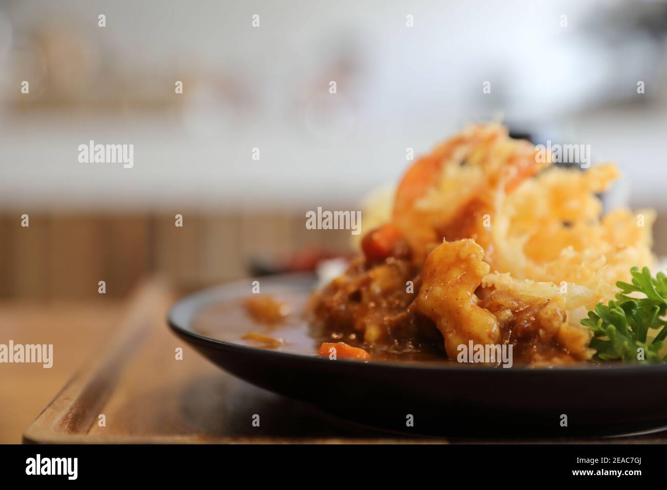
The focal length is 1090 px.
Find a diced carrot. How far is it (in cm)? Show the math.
Pixel: (342, 351)
Edge pixels: (319, 348), (370, 355)
Size in the image = √((370 - 319)² + (355 - 348)²) = 51 px
Actual size ≈ 1.8 cm
Distance from the camera = focal length · actual size / size in the image = 1090 · 1.8 / 51 = 38.5 cm
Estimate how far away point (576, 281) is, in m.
0.40
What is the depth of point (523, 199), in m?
0.45
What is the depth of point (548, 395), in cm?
34.5
